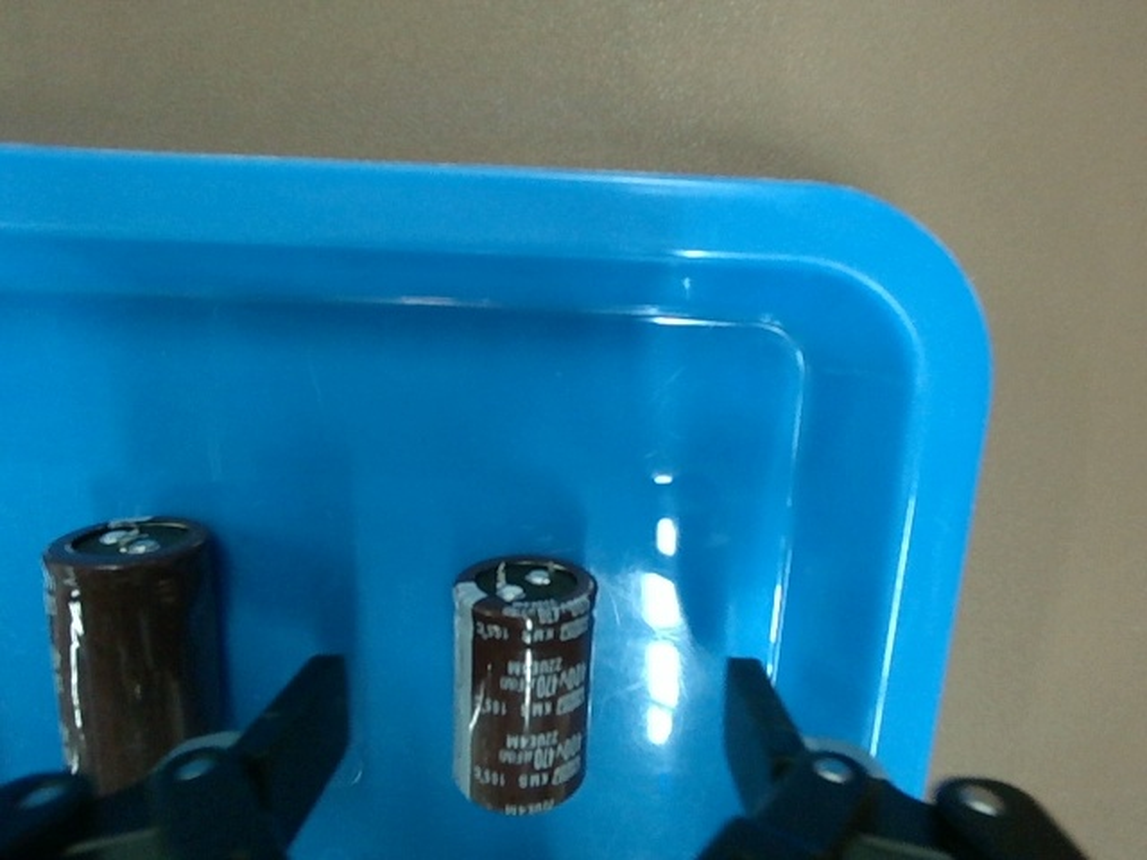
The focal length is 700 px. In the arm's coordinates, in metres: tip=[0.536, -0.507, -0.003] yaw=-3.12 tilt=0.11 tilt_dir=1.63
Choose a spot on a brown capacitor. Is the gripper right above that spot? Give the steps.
Brown capacitor: pixel (526, 681)
Where the gripper would land: (535, 700)
Gap right in the image ~ 0.000 m
Gap up in the image ~ 0.021 m
Image right, in the arm's axes = (cos(yaw), sin(yaw)) = (cos(-3.12), sin(-3.12)) = (-1.000, -0.022)
Image up, in the arm's axes = (-sin(yaw), cos(yaw)) = (0.022, -1.000)
Move = gap right * image right + gap up * image up = 0.000 * (-1.000, -0.022) + 0.021 * (0.022, -1.000) = (0.000, -0.021) m
Target = tip + move = (0.536, -0.507) + (0.000, -0.021) = (0.536, -0.528) m
Distance to move = sqrt(0.000**2 + (-0.021)**2) = 0.021 m
Lined up (within 0.02 m)? 0.021 >= 0.02, so no
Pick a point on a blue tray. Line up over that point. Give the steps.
Blue tray: pixel (540, 197)
Where the gripper would land: (535, 700)
Gap right in the image ~ 0.005 m
Gap up in the image ~ 0.110 m
Image right, in the arm's axes = (cos(yaw), sin(yaw)) = (cos(-3.12), sin(-3.12)) = (-1.000, -0.022)
Image up, in the arm's axes = (-sin(yaw), cos(yaw)) = (0.022, -1.000)
Move = gap right * image right + gap up * image up = 0.005 * (-1.000, -0.022) + 0.110 * (0.022, -1.000) = (-0.003, -0.110) m
Target = tip + move = (0.536, -0.507) + (-0.003, -0.110) = (0.533, -0.617) m
Distance to move = sqrt((-0.003)**2 + (-0.110)**2) = 0.110 m
Lined up before the move (within 0.02 m)? 0.110 >= 0.02, so no
